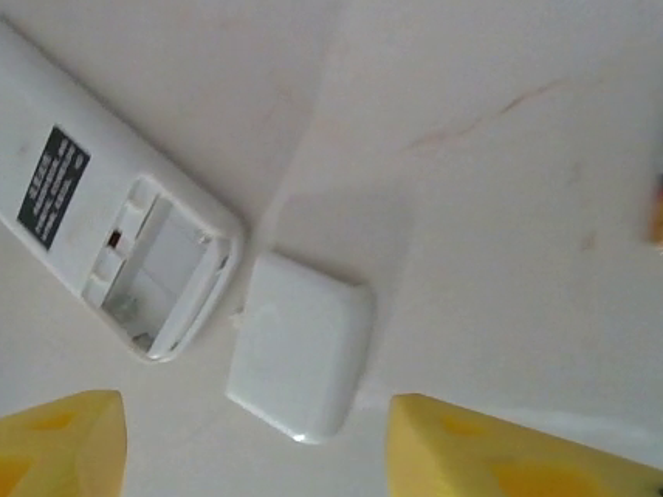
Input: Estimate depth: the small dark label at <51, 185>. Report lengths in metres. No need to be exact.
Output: That's 0.19 m.
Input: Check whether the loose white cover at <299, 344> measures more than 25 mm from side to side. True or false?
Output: true
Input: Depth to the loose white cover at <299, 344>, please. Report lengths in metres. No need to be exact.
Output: Approximately 0.16 m.
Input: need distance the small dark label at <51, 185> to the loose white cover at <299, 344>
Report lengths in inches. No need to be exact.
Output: approx 3 in
